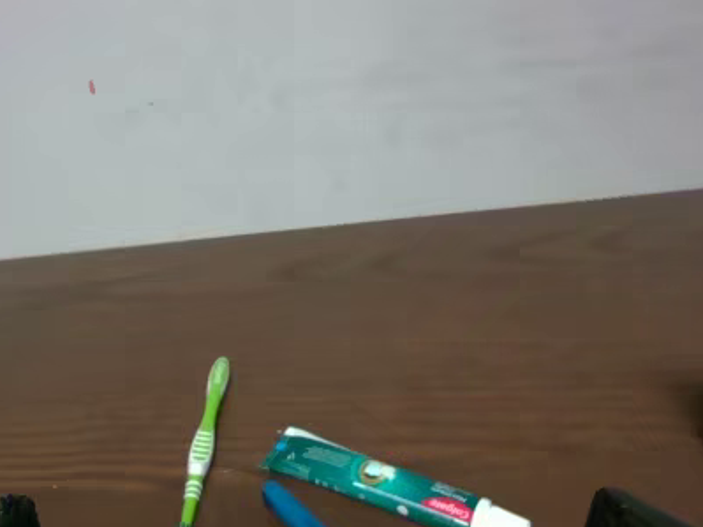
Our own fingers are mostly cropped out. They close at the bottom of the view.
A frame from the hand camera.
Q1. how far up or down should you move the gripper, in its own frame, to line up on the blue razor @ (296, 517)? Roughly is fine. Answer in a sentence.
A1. In the tool frame, the vertical correction needed to align with the blue razor @ (296, 517) is 14 cm down.

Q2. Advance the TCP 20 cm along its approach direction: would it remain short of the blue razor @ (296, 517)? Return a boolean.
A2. False

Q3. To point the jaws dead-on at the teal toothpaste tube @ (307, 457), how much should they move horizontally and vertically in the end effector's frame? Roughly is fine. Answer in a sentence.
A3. Aligning the claw with the teal toothpaste tube @ (307, 457) in the tool frame takes 1 cm to the right and 14 cm down.

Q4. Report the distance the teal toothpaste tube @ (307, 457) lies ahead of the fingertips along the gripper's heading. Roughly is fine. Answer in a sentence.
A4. The teal toothpaste tube @ (307, 457) lies ahead of the gripper tips, along the gripper axis, by 18 cm.

